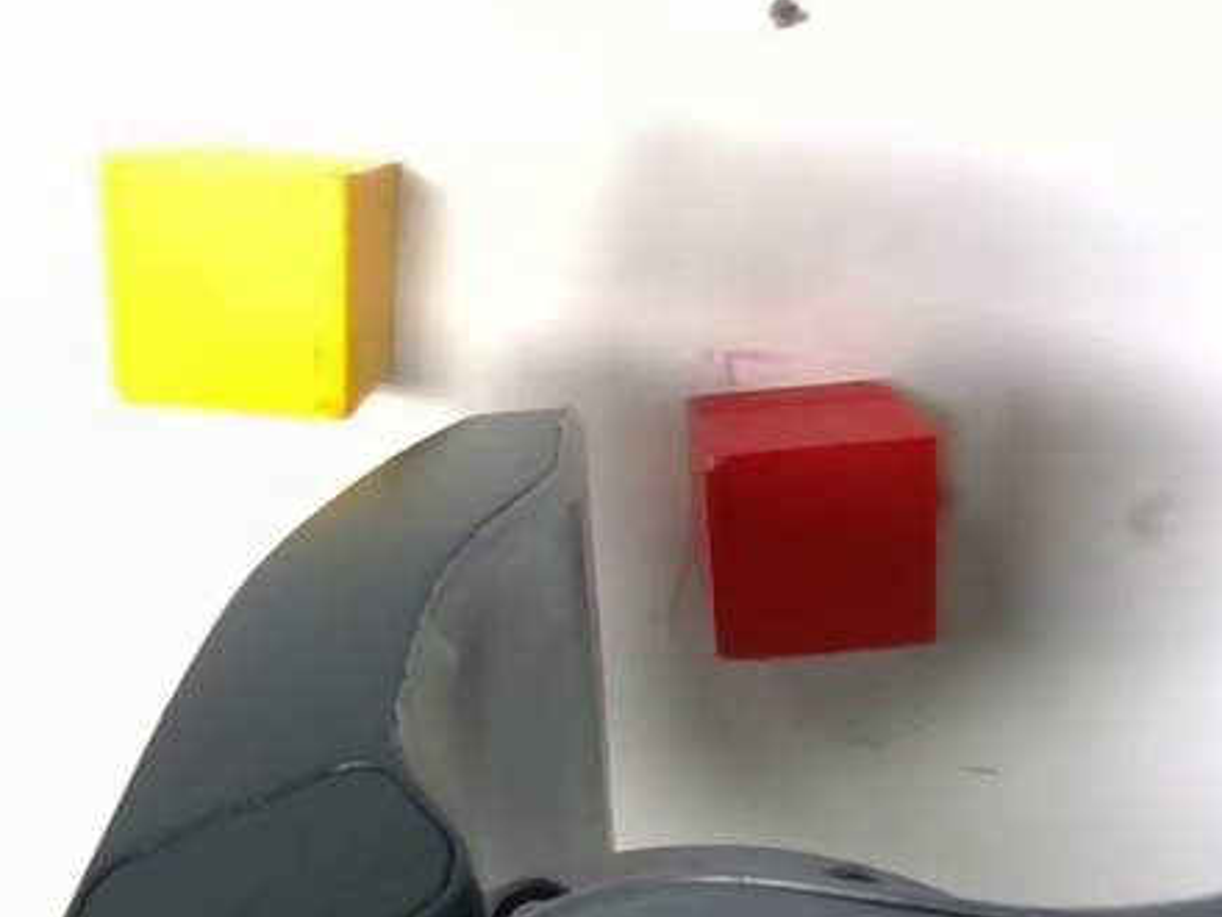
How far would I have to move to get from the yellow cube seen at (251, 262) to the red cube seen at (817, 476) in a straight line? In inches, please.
4.0

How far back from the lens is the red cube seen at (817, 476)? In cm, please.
19.1

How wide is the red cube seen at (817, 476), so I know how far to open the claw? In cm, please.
4.3

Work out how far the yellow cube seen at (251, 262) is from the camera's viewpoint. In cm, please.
17.6

